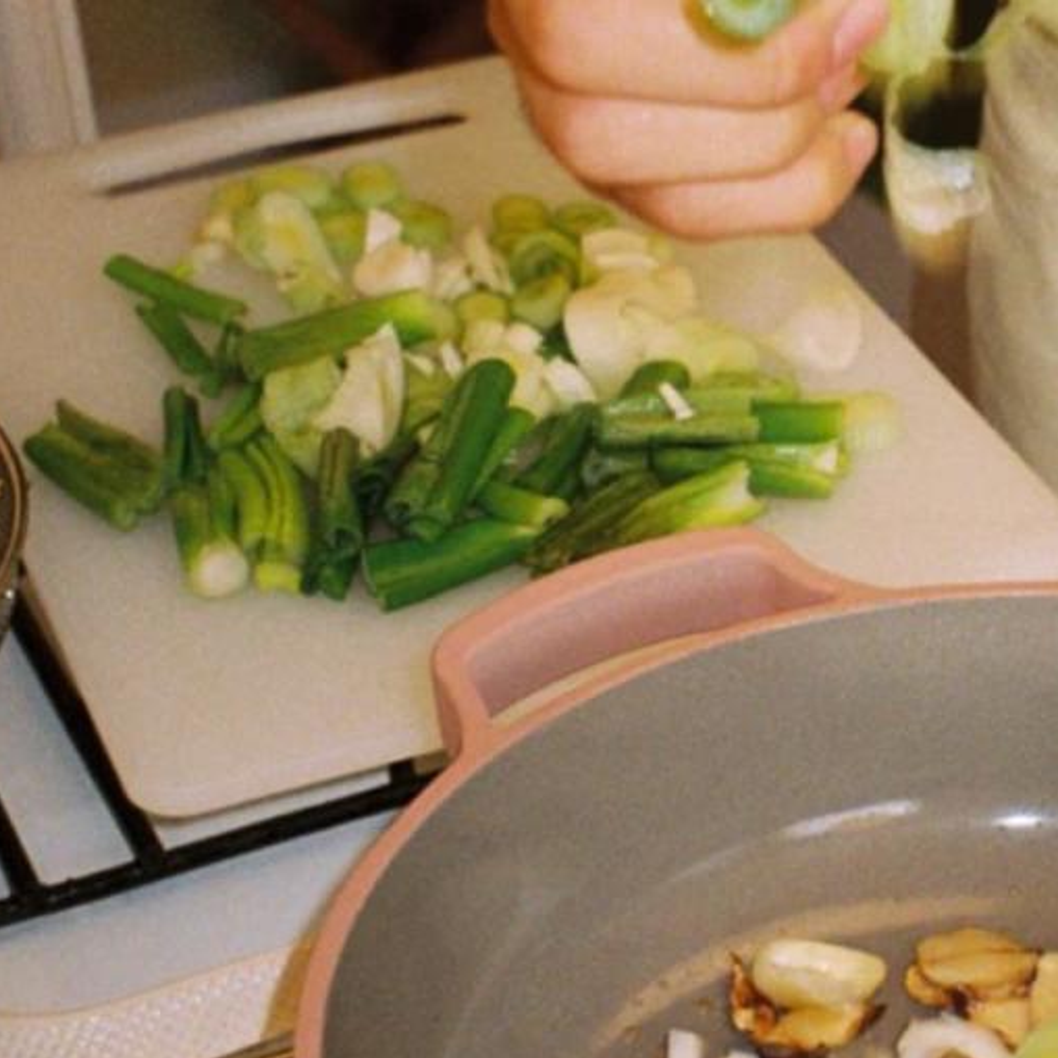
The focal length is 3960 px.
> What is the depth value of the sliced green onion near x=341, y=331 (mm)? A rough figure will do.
About 880 mm.
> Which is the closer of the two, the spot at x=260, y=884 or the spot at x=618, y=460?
The spot at x=260, y=884.
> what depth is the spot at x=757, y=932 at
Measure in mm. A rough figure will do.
About 693 mm.
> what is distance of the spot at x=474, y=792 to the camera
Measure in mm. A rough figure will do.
About 651 mm.
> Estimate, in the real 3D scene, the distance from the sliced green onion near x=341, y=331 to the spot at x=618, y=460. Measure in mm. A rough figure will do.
About 73 mm.
